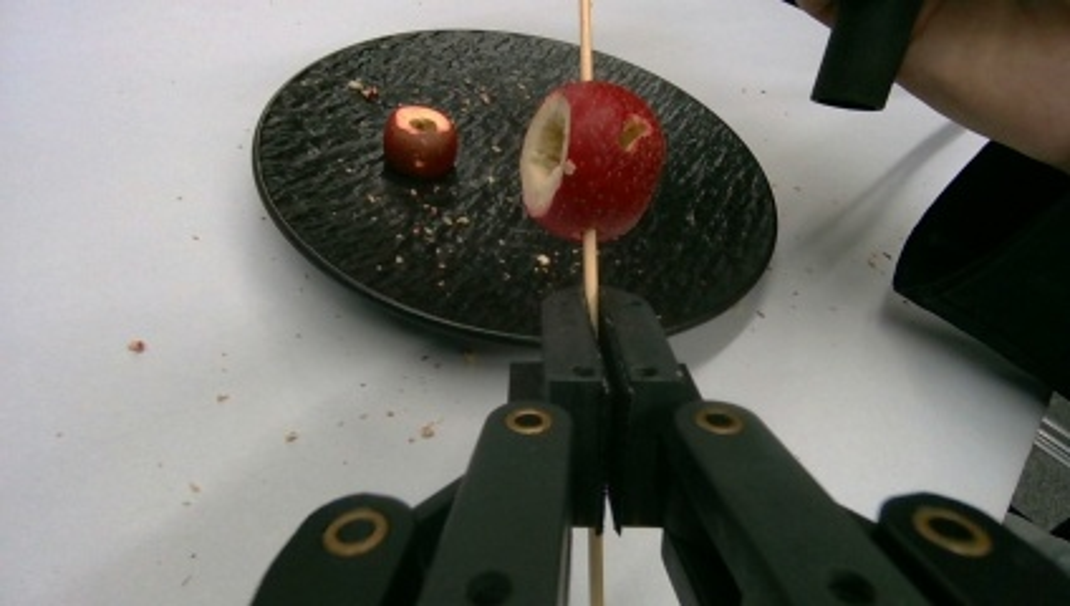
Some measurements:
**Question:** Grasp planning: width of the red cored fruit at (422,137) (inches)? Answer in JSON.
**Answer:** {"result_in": 1.1}

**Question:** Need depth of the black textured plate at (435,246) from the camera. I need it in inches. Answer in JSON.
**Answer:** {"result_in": 7.5}

